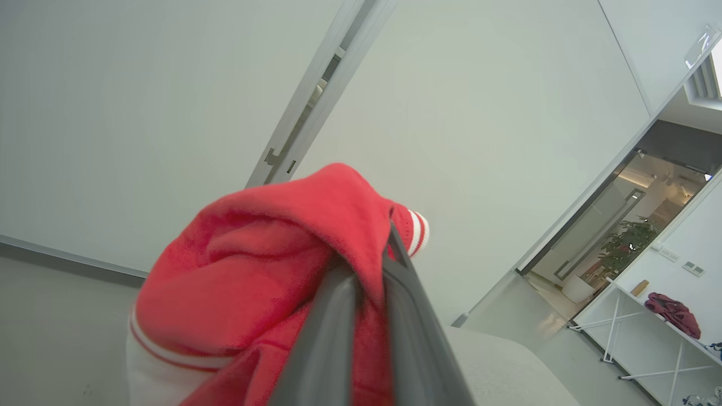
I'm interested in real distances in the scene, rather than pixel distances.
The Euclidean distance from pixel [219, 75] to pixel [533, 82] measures 0.746 m.
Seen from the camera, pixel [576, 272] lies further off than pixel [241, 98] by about 3.619 m.
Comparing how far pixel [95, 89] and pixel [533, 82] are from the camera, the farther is pixel [533, 82].
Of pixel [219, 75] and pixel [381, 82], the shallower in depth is pixel [219, 75].
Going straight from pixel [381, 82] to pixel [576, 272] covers 5.024 m.
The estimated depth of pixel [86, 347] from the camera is 0.517 m.
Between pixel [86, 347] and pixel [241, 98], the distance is 0.581 m.
